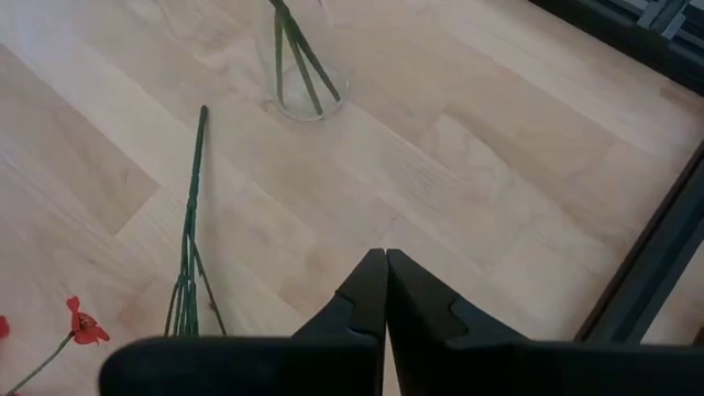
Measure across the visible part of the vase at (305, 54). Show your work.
Real size ~ 6.0 cm
Edge pixels: (262, 65), (334, 47)
Size in pixels = sqrt((334 - 262)**2 + (65 - 47)**2) = 74 px
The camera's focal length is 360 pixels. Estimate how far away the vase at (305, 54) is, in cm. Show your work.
Depth = focal length * real size / size in pixels = 360 * 6.0 / 74 = 29.2 cm
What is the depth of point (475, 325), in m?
0.061
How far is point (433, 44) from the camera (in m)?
0.279
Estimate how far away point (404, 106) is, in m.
0.266
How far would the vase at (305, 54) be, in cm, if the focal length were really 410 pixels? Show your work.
Depth = focal length * real size / size in pixels = 410 * 6.0 / 74 = 33.2 cm
